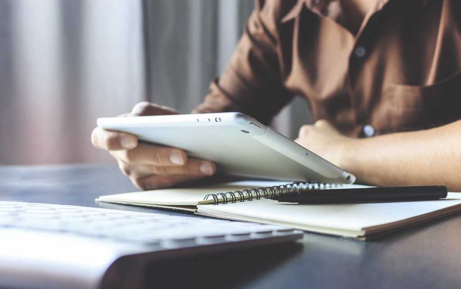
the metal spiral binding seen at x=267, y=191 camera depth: 19.0 inches
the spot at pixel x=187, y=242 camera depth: 12.4 inches
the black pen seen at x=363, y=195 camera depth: 17.4 inches
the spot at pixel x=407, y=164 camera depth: 22.4 inches
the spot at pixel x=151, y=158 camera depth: 22.3 inches
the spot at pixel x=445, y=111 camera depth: 28.1 inches
